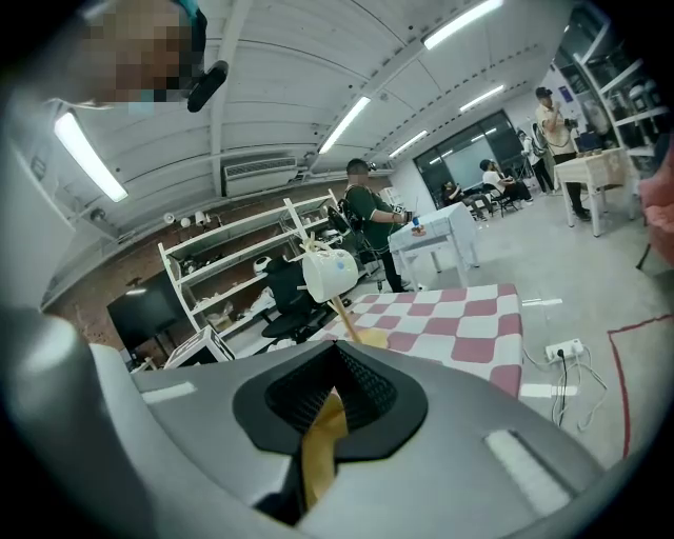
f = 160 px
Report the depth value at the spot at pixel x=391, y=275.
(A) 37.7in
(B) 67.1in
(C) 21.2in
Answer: (B) 67.1in
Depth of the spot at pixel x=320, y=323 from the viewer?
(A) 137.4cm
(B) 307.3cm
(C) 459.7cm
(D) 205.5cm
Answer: (D) 205.5cm
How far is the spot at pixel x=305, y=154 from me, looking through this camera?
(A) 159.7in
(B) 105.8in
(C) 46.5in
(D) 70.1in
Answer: (B) 105.8in
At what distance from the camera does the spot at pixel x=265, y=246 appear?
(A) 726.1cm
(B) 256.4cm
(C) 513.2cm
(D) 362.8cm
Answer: (B) 256.4cm
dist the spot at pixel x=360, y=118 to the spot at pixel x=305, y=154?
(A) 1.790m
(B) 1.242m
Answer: (B) 1.242m
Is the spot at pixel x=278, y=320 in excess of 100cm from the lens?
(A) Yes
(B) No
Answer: (A) Yes
